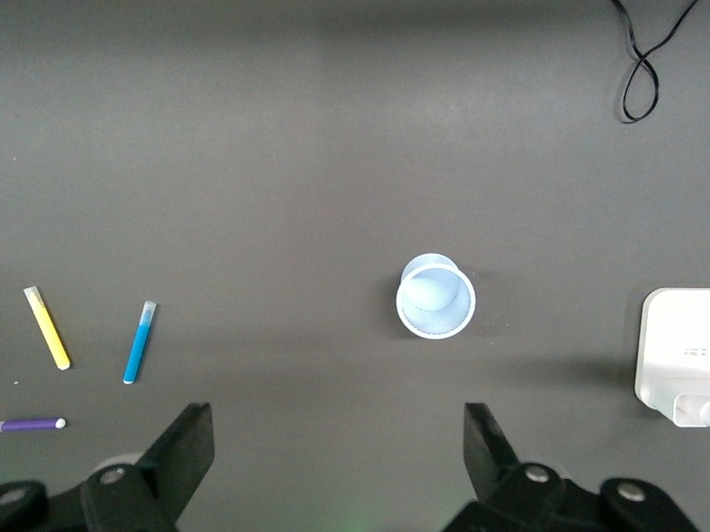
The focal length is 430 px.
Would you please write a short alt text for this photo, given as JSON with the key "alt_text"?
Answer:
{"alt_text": "A robot gripper above a grey surface with a cup, some pens, a white object and a black cable"}
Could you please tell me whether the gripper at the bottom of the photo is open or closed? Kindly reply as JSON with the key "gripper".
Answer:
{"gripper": "open"}
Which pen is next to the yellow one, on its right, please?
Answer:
The blue pen
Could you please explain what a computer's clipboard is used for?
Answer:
It temporarily holds copied or cut content so that it can be pasted elsewhere.
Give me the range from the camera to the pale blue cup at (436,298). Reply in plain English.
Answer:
The pale blue cup at (436,298) appears at a camera distance of 0.557 m.
